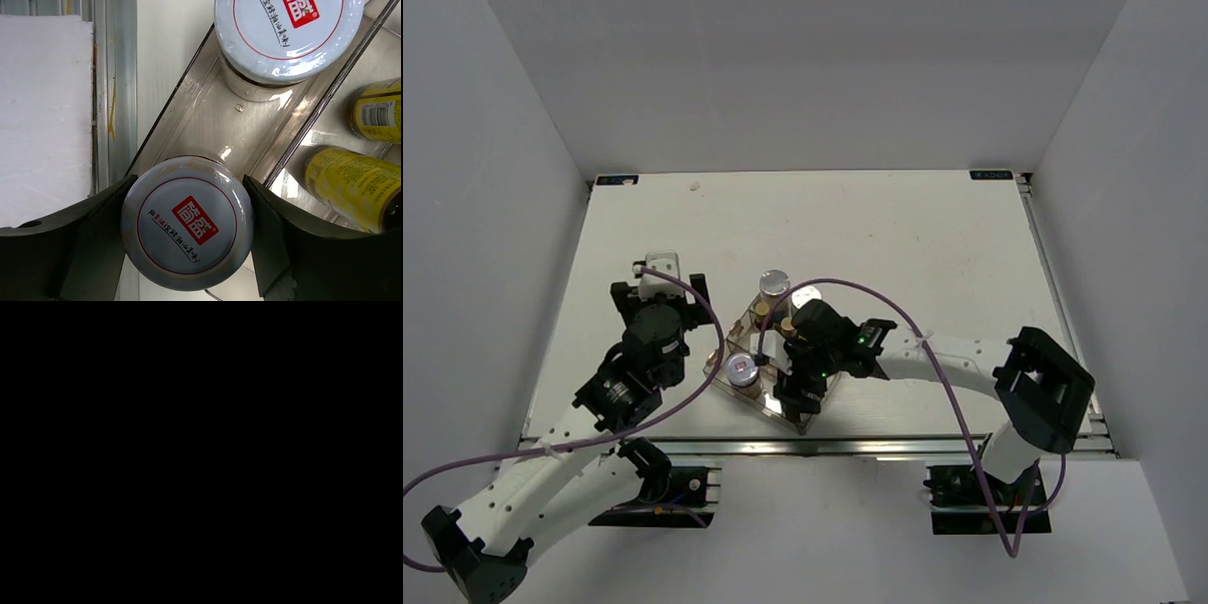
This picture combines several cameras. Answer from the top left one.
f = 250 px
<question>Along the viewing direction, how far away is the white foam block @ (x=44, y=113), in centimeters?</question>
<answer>I'd say 21.6 cm.</answer>
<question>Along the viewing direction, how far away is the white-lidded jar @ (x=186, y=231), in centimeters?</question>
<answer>I'd say 10.3 cm.</answer>
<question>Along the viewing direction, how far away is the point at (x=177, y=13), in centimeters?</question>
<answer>I'd say 19.7 cm.</answer>
